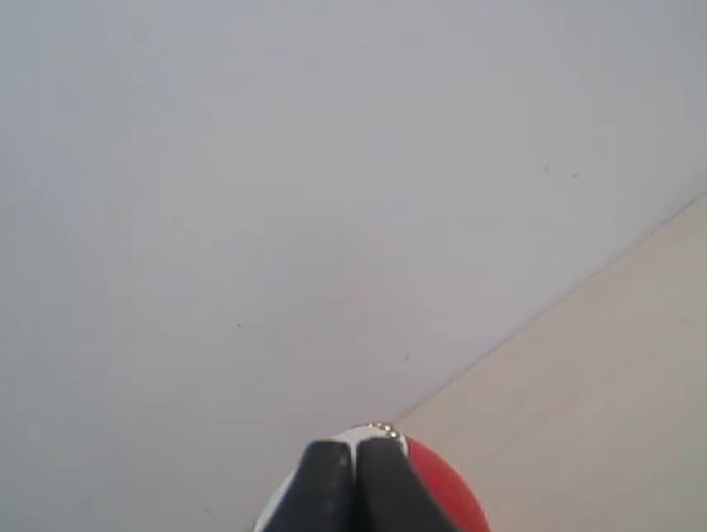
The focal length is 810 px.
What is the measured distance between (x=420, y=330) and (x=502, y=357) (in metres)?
0.073

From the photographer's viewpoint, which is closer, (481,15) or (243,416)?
(481,15)

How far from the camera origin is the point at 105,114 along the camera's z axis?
63.1cm

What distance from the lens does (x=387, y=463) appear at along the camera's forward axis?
4.14 inches

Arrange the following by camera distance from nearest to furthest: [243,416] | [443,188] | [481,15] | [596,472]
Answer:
1. [596,472]
2. [481,15]
3. [443,188]
4. [243,416]

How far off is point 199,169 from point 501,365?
0.295 metres

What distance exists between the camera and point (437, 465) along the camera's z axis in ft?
1.522

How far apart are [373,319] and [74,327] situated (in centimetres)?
25.8

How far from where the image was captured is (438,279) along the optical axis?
27.01 inches

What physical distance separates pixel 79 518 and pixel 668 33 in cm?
66.3

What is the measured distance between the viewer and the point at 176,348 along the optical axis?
2.312 ft

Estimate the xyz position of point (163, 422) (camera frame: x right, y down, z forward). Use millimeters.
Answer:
(-173, 142, 731)

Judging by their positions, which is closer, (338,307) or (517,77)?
(517,77)

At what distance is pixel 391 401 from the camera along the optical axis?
28.64 inches

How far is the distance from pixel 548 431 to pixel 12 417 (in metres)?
0.474

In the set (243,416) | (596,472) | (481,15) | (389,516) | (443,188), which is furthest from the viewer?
(243,416)

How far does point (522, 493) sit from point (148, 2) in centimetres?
43.5

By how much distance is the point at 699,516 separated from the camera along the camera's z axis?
0.402m

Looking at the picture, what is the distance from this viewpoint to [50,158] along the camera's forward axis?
642 mm

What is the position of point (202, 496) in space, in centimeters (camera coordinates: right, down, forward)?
(-14.2, 21.8, 76.0)

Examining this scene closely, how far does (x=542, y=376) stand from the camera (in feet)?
2.015

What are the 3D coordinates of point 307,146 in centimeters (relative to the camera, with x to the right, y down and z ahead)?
(-3.7, -9.4, 64.2)

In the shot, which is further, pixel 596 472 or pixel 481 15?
pixel 481 15
